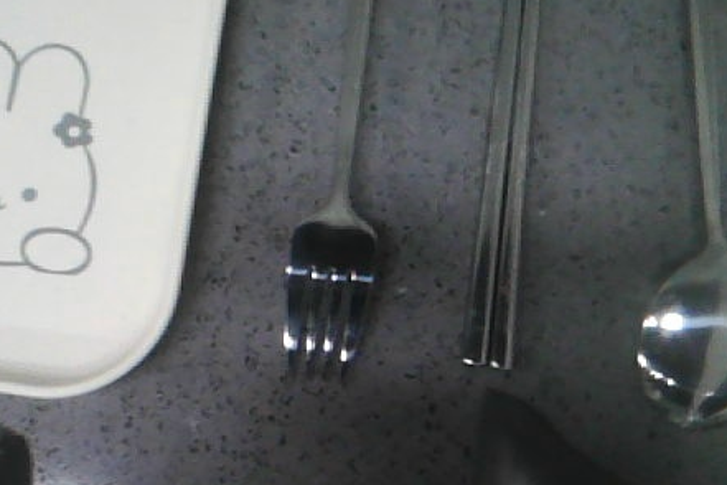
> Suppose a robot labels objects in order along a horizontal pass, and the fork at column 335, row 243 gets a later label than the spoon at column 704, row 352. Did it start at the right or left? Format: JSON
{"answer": "right"}
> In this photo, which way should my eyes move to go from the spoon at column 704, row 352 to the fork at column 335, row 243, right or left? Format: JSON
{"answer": "left"}
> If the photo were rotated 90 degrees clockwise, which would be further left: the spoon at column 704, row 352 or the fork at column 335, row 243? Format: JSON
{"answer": "the spoon"}
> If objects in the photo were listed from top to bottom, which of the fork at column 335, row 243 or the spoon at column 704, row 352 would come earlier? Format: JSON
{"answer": "the fork"}
